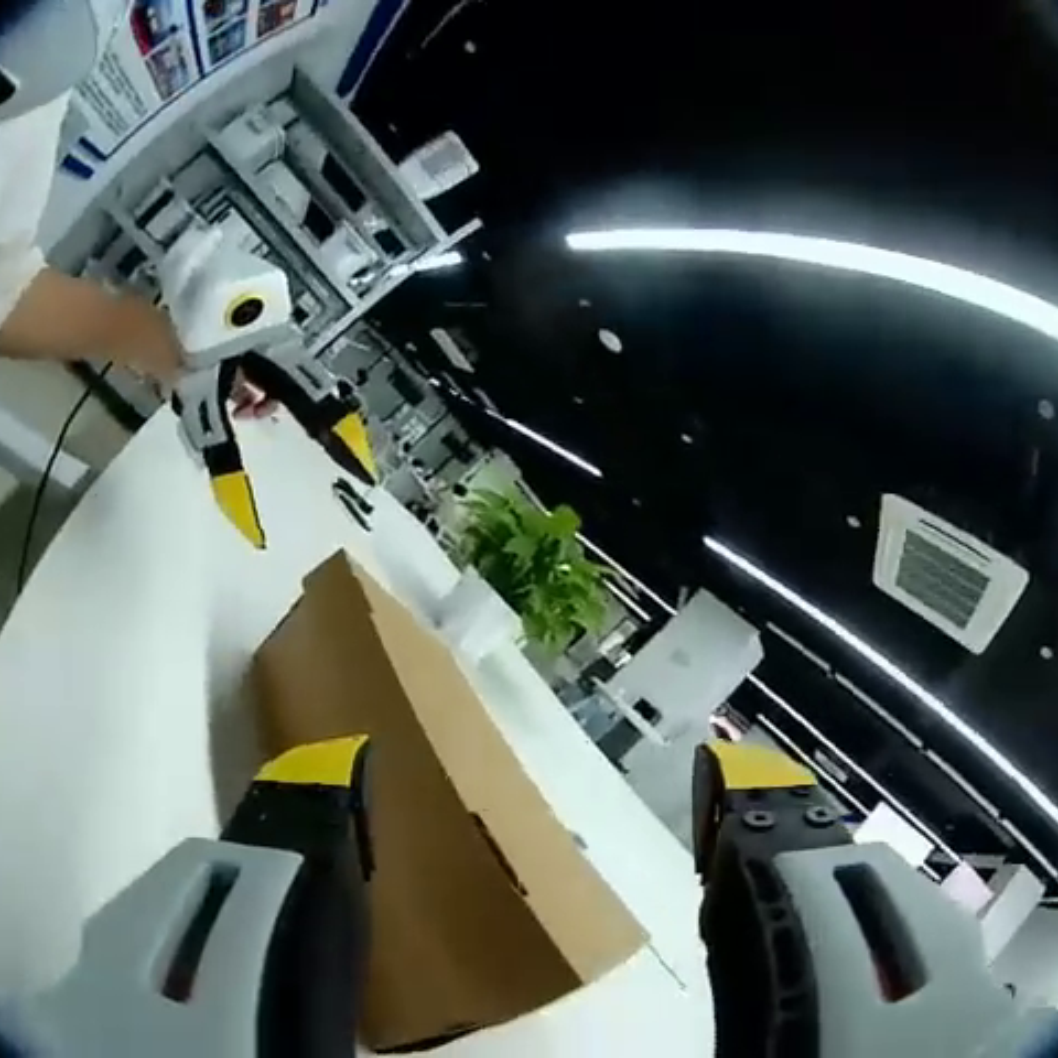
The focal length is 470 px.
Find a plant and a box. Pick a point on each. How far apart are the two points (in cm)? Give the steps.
Plant: at (523, 549), depth ≈ 80.1 cm
Box: at (494, 920), depth ≈ 12.5 cm
Difference across the image ≈ 11.8 cm
Depth difference = 80.1 - 12.5 = 67.6 cm
Total distance = sqrt(difference across the image^2 + depth difference^2) = sqrt(11.8^2 + 67.6^2) = 68.6 cm
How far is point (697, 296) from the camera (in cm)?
228.6
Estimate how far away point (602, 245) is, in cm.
228.5
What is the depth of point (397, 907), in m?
0.144
